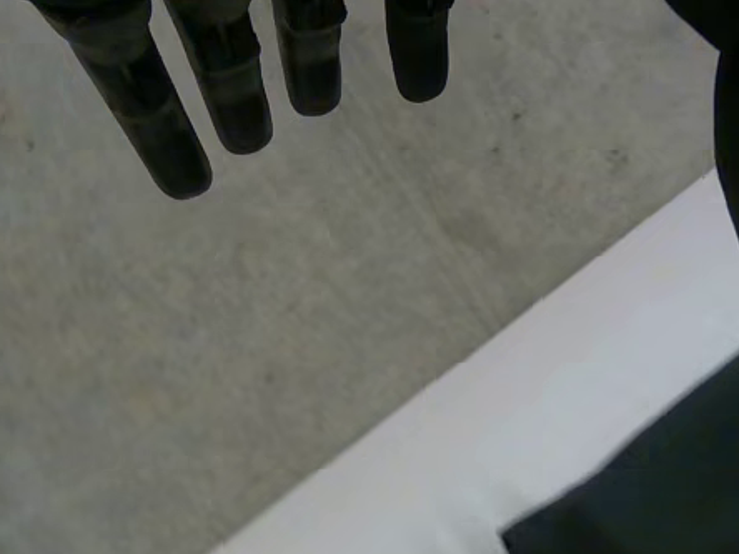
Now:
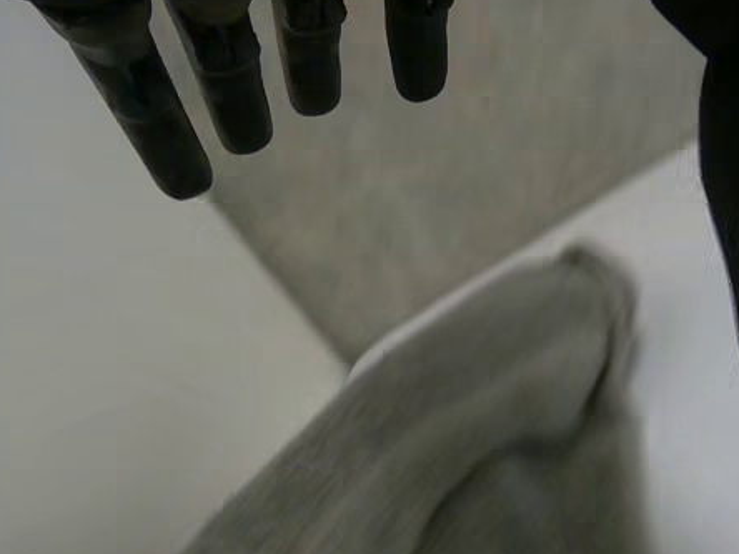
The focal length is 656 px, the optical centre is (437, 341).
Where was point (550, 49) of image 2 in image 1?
[216, 362]
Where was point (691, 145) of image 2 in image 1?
[366, 435]
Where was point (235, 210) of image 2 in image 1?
out of view
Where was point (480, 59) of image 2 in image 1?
[145, 376]
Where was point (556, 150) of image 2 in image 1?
[236, 452]
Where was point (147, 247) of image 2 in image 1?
out of view
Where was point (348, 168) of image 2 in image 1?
[7, 493]
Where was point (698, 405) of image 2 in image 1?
out of view
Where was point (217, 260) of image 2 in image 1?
out of view
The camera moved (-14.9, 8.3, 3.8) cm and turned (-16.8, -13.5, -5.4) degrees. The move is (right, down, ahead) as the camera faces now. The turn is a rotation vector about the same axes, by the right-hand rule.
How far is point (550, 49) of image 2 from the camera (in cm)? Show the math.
Same point in image 1: (216, 362)
Lens distortion: small
Without the rotation = (216, 362) rotated by (16.8, 13.5, 5.4) degrees = (382, 155)
Disparity in x = 382 - 550 = -168 px
Pixels from centre = 382 - 437 = -55 px
Depth = (focal length · move right - pixels from centre · move ahead) / disparity = (656 · (-14.9) - (-55) · 3.8) / (-168) = (-9774.4 - (-209)) / (-168) = -9565.4 / (-168) = 56.9 cm
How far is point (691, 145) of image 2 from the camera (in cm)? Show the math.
Same point in image 1: (366, 435)
Lens distortion: small
Without the rotation = (366, 435) rotated by (16.8, 13.5, 5.4) degrees = (523, 241)
Disparity in x = 523 - 691 = -168 px
Pixels from centre = 523 - 437 = 86 px
Depth = (focal length · move right - pixels from centre · move ahead) / disparity = (656 · (-14.9) - 86 · 3.8) / (-168) = (-9774.4 - 326.8) / (-168) = -10101.2 / (-168) = 60.1 cm
